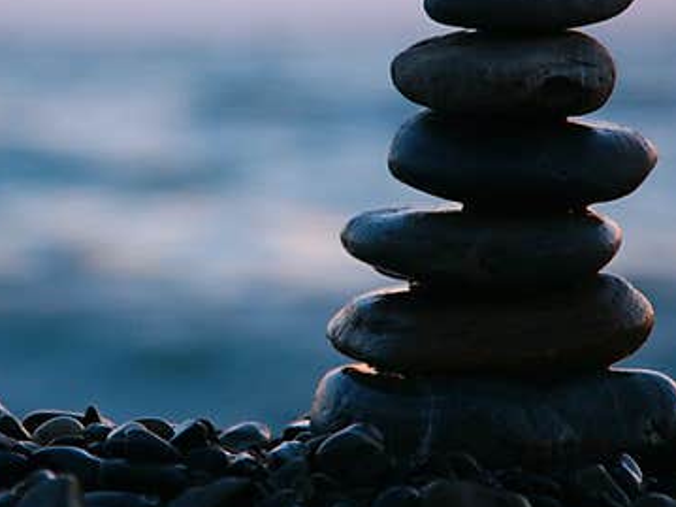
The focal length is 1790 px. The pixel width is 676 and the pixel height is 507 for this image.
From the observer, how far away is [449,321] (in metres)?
4.31

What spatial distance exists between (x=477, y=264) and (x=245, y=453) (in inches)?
29.9

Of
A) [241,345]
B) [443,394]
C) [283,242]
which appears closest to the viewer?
[443,394]

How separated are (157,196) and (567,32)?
1733 centimetres

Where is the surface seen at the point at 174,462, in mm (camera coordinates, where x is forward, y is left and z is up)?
(4249, 389, -498)

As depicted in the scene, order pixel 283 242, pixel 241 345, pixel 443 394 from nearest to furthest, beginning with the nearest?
pixel 443 394
pixel 241 345
pixel 283 242

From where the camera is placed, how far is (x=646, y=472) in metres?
4.37

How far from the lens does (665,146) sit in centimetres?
2504

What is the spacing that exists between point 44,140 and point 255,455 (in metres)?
21.7

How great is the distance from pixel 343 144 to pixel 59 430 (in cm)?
2148

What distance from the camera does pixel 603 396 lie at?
4.33 metres

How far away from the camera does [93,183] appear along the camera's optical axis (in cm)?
2258

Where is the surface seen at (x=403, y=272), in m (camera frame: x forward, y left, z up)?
(4.37, -0.16, -0.05)

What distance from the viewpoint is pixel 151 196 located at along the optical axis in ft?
70.9

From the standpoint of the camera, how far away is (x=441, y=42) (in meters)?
4.44

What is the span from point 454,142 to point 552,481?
0.85 meters

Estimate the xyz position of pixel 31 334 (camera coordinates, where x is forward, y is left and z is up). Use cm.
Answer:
(1563, 271, -72)

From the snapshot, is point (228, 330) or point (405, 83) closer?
point (405, 83)

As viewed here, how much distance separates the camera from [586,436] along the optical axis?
13.9 ft

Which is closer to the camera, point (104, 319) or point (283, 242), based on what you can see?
point (104, 319)

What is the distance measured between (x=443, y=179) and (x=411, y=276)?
0.24m

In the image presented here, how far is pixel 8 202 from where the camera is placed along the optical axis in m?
21.4

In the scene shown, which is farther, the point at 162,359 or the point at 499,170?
the point at 162,359
